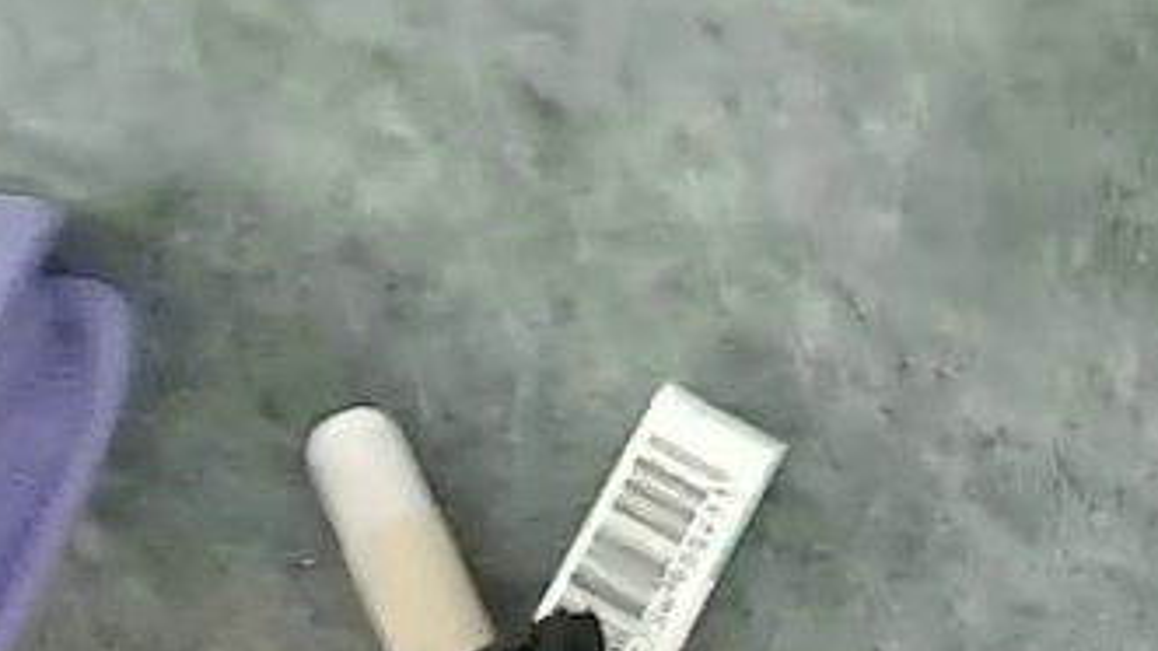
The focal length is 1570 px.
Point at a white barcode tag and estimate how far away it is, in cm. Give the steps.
Position in the image: (655, 526)
Opposite edges: (572, 547), (699, 614)
Apparent span = √((699 − 572)² + (614 − 547)²) = 144 px
Physical span ≈ 1.6 cm
Distance from the camera = focal length × physical span ÷ apparent span = 1570 × 1.6 ÷ 144 = 17.4 cm
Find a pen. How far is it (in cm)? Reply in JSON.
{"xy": [432, 586], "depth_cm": 18.8}
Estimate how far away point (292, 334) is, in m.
0.201
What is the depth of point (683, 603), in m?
0.171
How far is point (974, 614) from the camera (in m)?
0.183
